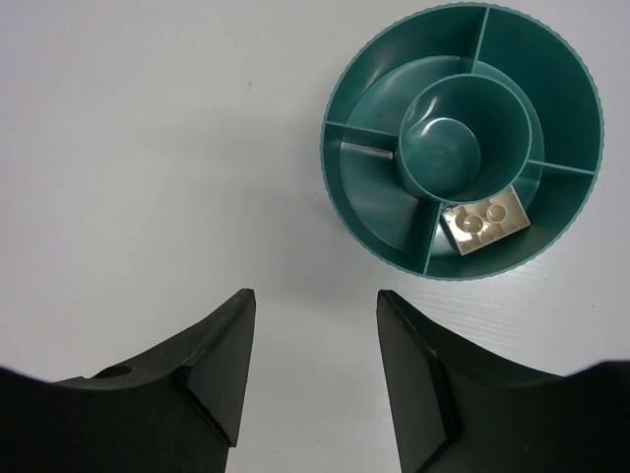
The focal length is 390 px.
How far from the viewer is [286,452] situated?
0.35 m

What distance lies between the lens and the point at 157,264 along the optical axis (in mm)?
348

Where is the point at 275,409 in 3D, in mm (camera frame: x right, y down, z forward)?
(-42, 150, 345)

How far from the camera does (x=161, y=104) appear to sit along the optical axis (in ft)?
1.09

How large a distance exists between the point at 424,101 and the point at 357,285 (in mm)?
162

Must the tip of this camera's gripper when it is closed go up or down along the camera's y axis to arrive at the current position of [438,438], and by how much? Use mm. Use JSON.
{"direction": "down", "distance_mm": 17}

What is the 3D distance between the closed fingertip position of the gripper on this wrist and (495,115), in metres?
0.15

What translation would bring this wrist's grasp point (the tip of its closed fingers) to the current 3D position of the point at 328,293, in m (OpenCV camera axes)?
(0.008, 0.022, 0.177)

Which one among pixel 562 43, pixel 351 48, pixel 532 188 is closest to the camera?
pixel 562 43

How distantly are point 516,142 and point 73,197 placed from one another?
1.198ft

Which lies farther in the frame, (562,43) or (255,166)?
(255,166)

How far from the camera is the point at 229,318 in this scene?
0.357 ft

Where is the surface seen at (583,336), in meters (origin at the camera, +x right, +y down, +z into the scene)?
(0.202, 0.074, 0.297)

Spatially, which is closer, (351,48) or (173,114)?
(351,48)

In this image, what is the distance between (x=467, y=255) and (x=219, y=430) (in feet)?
0.68

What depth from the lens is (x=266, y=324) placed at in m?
0.34

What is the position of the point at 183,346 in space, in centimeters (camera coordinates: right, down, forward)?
(-3.2, 2.4, 8.9)

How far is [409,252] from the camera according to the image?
27.5 cm

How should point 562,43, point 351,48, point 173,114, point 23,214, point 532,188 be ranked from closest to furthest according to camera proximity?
point 562,43 → point 532,188 → point 351,48 → point 173,114 → point 23,214

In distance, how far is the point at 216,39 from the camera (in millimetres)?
318

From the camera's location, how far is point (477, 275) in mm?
219

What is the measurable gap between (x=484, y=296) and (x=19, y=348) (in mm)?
442

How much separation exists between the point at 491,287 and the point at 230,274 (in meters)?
0.22

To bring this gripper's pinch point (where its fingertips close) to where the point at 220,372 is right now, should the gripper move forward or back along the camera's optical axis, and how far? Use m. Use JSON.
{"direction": "back", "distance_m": 0.055}

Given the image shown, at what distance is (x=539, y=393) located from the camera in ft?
0.14

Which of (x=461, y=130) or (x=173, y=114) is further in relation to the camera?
(x=173, y=114)

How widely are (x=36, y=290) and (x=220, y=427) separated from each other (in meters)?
0.37
